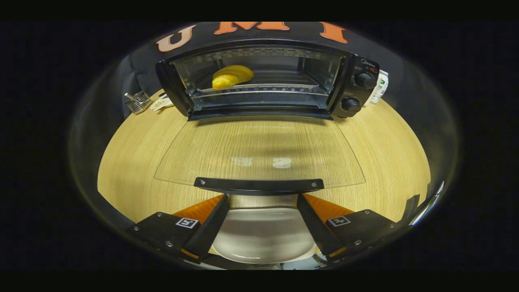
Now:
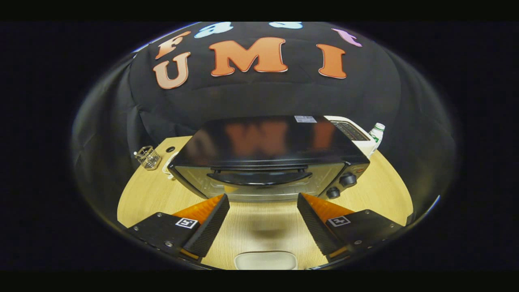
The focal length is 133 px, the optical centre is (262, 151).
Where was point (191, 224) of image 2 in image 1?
on the gripper
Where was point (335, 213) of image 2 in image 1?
on the gripper
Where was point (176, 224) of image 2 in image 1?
on the gripper
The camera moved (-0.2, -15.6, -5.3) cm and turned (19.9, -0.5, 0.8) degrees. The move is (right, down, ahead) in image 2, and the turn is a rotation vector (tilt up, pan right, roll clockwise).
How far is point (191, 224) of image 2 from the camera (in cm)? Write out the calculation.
Match in image 1: it moves with the camera, so can't triangulate
Depth ≈ 6.9 cm
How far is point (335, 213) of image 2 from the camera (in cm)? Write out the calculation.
Match in image 1: it moves with the camera, so can't triangulate
Depth ≈ 8.8 cm
